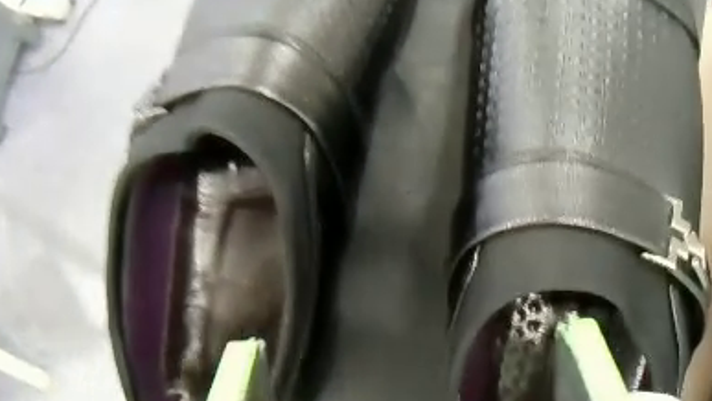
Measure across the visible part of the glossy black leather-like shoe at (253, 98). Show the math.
Actual size ≈ 6.8 cm
Edges: (166, 74), (364, 130)
Size in pixels = sqrt((364 - 166)^2 + (130 - 74)^2) = 206 px
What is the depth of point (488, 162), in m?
0.19
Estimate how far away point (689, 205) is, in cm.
19.3
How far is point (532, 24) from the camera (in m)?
0.21
